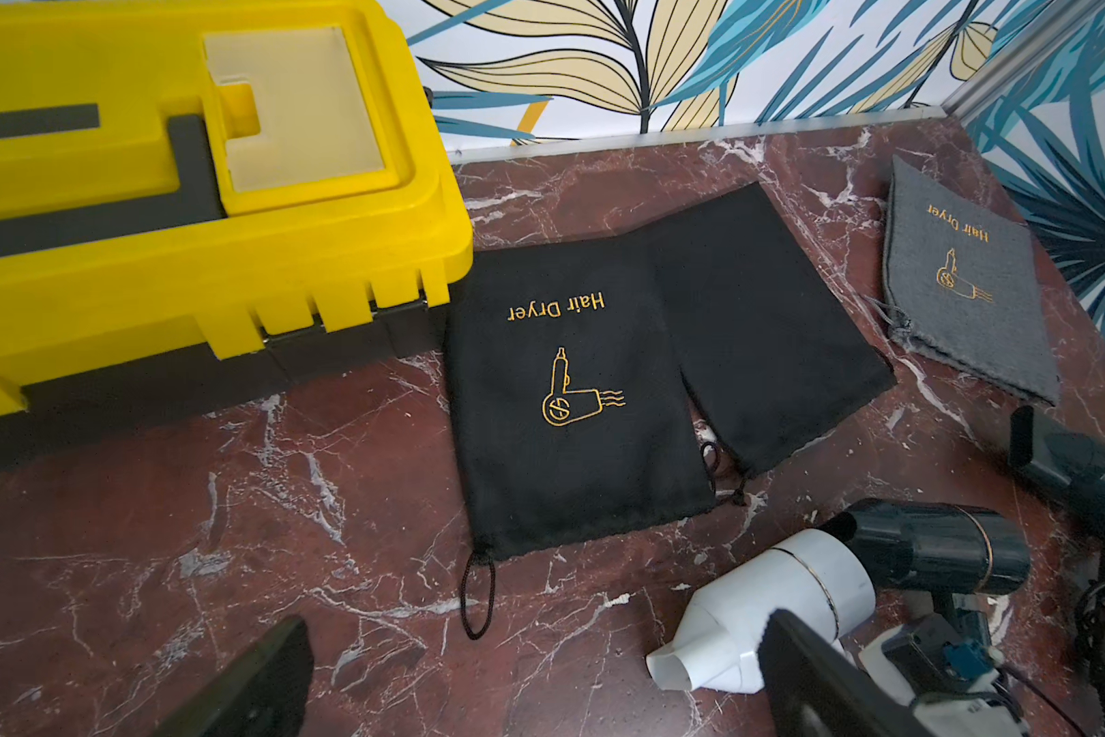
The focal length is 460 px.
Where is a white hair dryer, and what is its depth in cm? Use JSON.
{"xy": [797, 594], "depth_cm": 30.2}
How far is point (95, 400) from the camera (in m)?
0.256
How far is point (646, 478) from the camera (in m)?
0.376
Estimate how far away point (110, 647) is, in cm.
28.6
